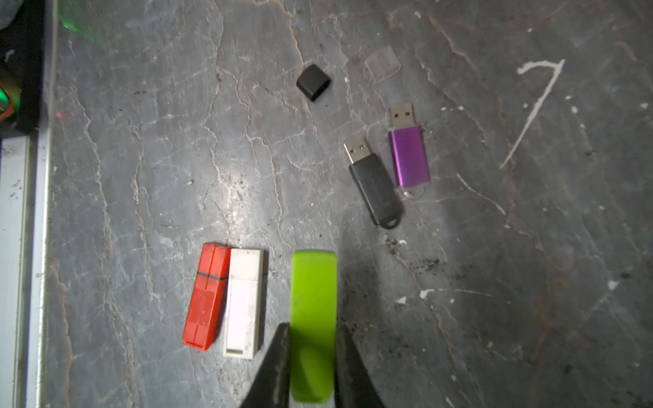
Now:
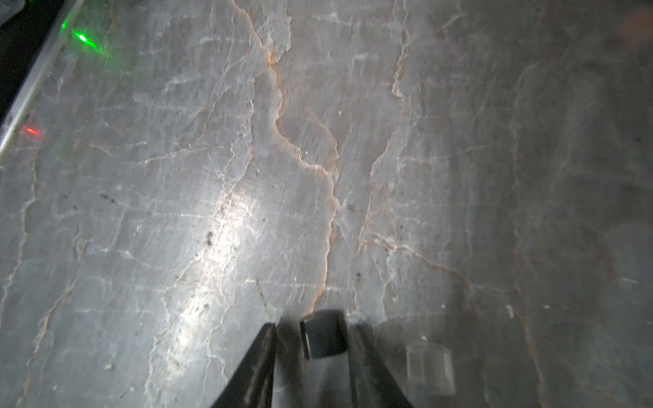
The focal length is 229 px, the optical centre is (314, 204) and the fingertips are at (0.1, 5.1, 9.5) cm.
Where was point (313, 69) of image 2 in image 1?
out of view
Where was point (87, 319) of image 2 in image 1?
[162, 166]
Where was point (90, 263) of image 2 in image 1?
[148, 134]
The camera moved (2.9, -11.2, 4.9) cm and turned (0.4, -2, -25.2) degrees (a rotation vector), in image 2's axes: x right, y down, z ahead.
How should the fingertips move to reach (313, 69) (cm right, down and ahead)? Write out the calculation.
Same point in image 1: out of view, so can't triangulate
Depth by eye: about 11.6 cm
Right of the camera: about -0.1 cm
Down from the camera: about -6.4 cm
Offset = (right, down, depth) - fingertips = (-0.1, -6.4, 11.6) - (0.1, 5.1, 9.5) = (-0.2, -11.5, 2.1) cm
Between the fingers? no
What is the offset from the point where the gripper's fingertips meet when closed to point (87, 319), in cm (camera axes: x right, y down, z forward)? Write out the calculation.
Same point in image 1: (162, 166)
Lens distortion: small
Corrected for the turn = (162, 166) rotated by (-0.4, 2, 25.2) degrees = (203, 110)
Parallax in y = 110 - 319 = -209 px
Pixels from centre = 110 - 204 = -94 px
Depth = (focal length * move down - pixels from centre * move ahead) / parallax = (229 * (-11.2) - (-94) * 4.9) / (-209) = (-2564.8 - (-460.6)) / (-209) = -2104.2 / (-209) = 10.1 cm
Right of the camera: about -10.0 cm
Down from the camera: about 4.7 cm
Offset = (right, down, depth) - fingertips = (-10.0, 4.7, 10.1) - (0.1, 5.1, 9.5) = (-10.1, -0.4, 0.6) cm
Between the fingers? no
